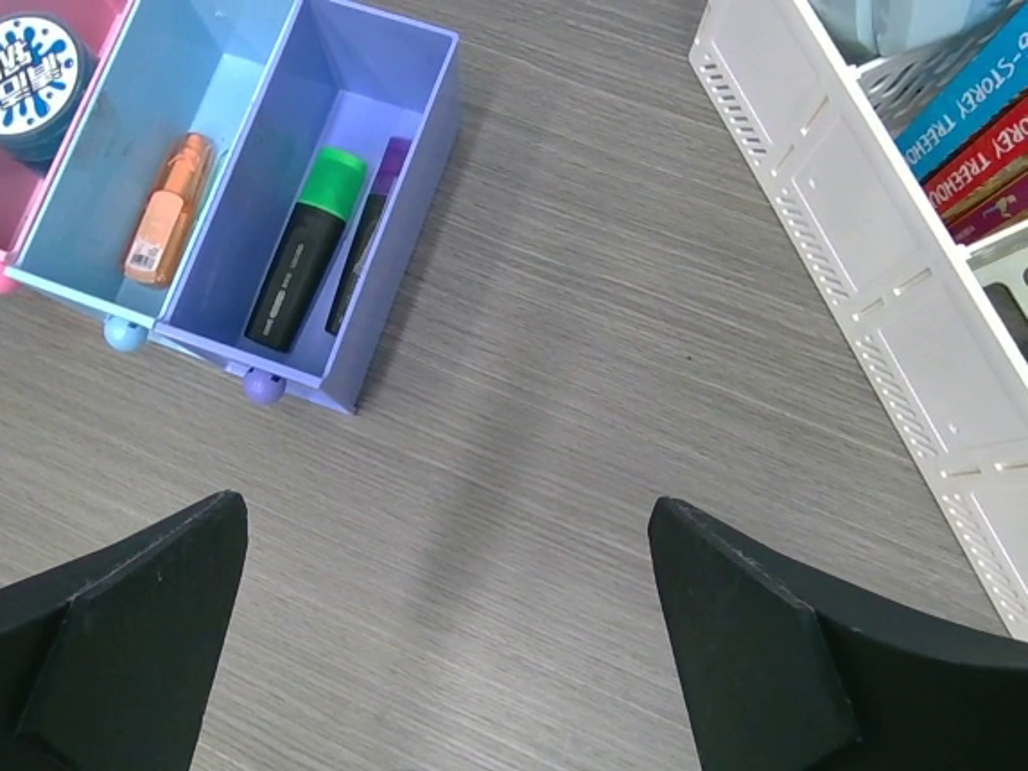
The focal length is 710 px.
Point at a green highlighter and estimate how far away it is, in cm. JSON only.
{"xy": [307, 248], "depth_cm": 34.6}
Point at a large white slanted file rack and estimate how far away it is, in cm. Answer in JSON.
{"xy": [849, 233], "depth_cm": 30.2}
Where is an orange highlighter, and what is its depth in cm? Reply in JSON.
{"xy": [169, 210], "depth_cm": 35.7}
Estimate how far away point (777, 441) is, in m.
0.334
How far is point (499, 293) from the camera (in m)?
0.356
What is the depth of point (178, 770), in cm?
11.5
